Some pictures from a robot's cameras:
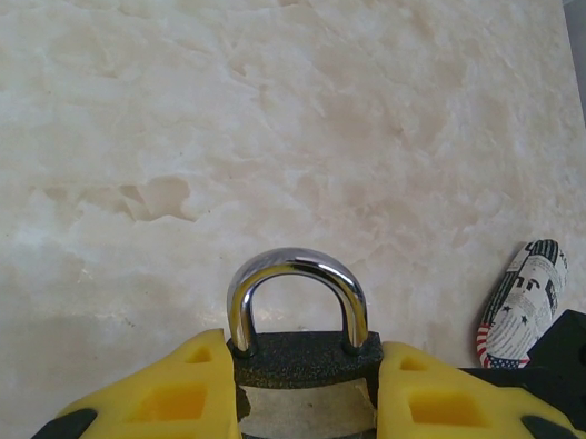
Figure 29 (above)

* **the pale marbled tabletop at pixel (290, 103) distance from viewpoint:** 320mm
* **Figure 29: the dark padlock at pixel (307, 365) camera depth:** 85mm
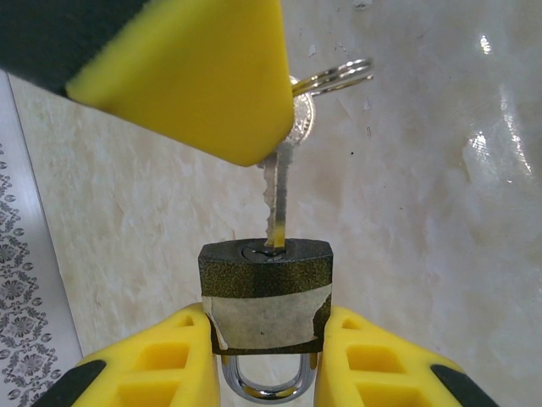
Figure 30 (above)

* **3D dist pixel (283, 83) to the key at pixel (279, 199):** 28mm
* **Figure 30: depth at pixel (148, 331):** 77mm
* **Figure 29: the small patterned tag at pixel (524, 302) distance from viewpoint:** 375mm
